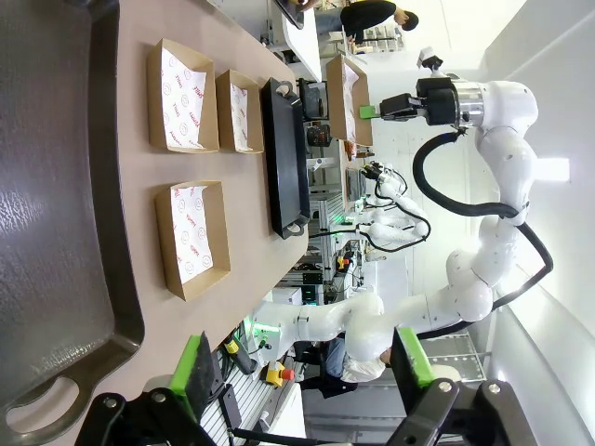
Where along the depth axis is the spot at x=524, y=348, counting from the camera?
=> Its depth is about 2807 mm.
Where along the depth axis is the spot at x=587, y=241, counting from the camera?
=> Its depth is about 1866 mm.
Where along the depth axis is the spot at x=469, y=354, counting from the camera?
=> Its depth is about 4263 mm.
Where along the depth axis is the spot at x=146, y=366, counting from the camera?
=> Its depth is about 349 mm.
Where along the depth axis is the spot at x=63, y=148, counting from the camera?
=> Its depth is about 249 mm.
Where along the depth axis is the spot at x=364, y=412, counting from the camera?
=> Its depth is about 3580 mm.
